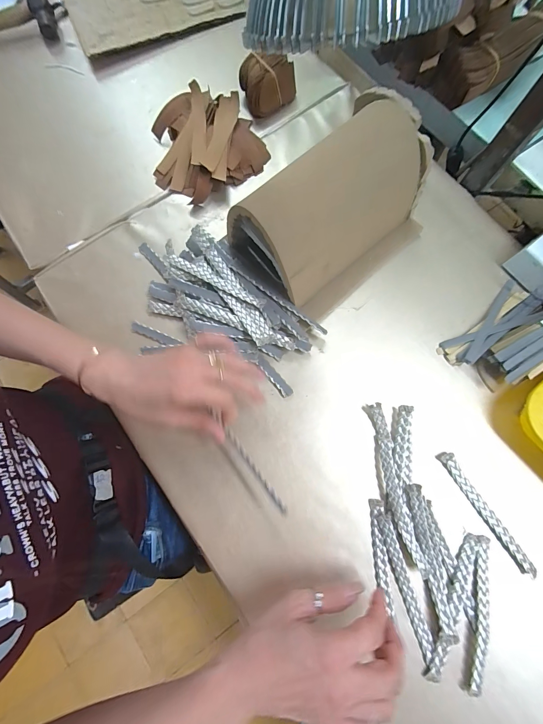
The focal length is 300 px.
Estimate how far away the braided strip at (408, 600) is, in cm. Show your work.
Edges: (380, 514), (431, 660)
Physical span ≈ 15.2 cm
Apparent span = √((431 - 380)² + (660 - 514)²) = 155 px
Depth = focal length × physical span / apparent span = 300 × 15.2 / 155 = 29.4 cm
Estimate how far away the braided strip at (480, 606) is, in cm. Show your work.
Edges: (485, 536), (476, 696)
Physical span ≈ 15.5 cm
Apparent span = √((485 - 476)² + (696 - 536)²) = 160 px
Depth = focal length × physical span / apparent span = 300 × 15.5 / 160 = 29.1 cm
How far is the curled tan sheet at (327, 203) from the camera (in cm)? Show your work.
Edges: (242, 257), (413, 109)
Physical span ≈ 24.8 cm
Apparent span = √((413 - 242)² + (257 - 109)²) = 226 px
Depth = focal length × physical span / apparent span = 300 × 24.8 / 226 = 32.9 cm
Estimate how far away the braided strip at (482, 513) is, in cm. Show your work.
Edges: (442, 452), (535, 578)
Physical span ≈ 16.3 cm
Apparent span = √((535 - 442)² + (578 - 452)²) = 157 px
Depth = focal length × physical span / apparent span = 300 × 16.3 / 157 = 31.1 cm
